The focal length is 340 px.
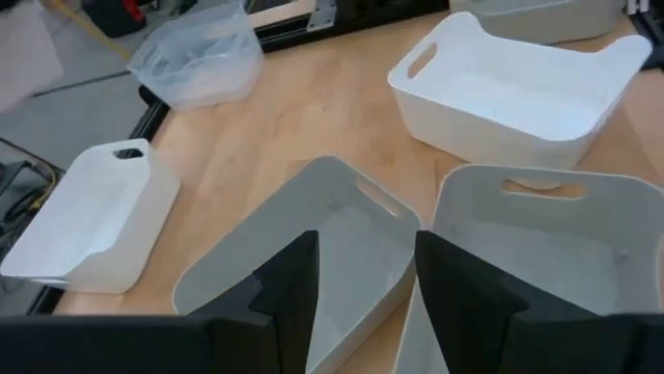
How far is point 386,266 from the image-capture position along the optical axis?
0.322 metres

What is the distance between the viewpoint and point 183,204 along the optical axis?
473 mm

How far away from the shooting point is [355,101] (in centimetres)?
47.8

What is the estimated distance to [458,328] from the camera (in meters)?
0.075

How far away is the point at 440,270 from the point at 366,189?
0.875ft

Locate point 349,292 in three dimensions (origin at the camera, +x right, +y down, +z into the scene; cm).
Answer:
(1.3, 9.7, 31.9)

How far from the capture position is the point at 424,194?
0.354 m

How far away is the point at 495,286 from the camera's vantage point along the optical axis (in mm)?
67

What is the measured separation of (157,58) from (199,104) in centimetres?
12.5

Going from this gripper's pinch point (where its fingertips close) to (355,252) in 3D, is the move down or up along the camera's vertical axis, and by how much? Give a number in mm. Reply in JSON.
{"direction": "down", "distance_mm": 44}

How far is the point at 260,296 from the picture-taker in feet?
0.212

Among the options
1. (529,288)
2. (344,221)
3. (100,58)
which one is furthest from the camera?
(100,58)

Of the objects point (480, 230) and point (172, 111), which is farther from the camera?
point (172, 111)

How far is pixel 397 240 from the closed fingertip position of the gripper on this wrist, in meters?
0.228

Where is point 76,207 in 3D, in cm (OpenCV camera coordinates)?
(-36.5, 2.4, 46.9)

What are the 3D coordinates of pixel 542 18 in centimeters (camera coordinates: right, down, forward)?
(24.1, -20.0, 38.8)

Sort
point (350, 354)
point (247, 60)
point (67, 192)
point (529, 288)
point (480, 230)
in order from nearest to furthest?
point (529, 288), point (350, 354), point (480, 230), point (67, 192), point (247, 60)

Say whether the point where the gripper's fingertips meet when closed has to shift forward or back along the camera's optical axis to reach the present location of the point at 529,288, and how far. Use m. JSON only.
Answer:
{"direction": "back", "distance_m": 0.043}

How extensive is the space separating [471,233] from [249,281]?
28.2cm

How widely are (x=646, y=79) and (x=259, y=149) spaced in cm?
46.0

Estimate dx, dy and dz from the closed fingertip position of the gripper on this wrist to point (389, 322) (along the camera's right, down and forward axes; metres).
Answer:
(0.037, 0.096, 0.182)

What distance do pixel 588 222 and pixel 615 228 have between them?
0.055ft

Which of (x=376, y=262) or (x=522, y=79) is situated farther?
(x=522, y=79)

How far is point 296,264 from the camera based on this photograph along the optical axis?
80mm

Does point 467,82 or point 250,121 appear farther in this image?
point 250,121

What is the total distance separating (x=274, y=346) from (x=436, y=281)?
0.147 feet

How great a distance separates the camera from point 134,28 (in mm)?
3508
